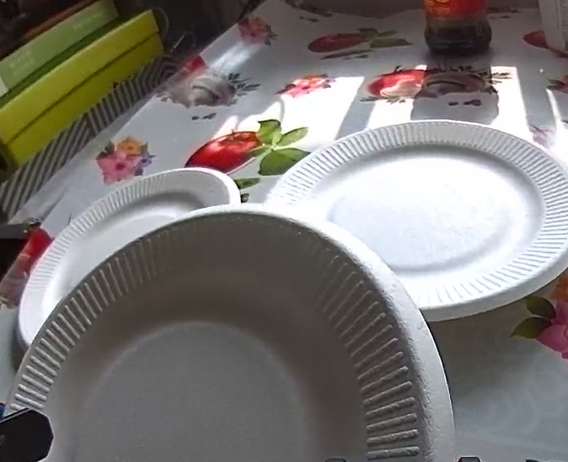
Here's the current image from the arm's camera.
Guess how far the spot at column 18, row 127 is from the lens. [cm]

The camera is 50.1 cm from the spot at column 18, row 127.

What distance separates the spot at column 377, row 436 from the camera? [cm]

I'd say 11.7 cm.

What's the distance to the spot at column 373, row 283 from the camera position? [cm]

The spot at column 373, row 283 sits about 13.8 cm away.

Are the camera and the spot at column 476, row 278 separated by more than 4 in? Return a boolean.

True

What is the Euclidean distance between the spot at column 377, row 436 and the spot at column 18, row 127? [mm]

approx 533 mm

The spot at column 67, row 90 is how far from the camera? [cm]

The camera is 54.9 cm from the spot at column 67, row 90.

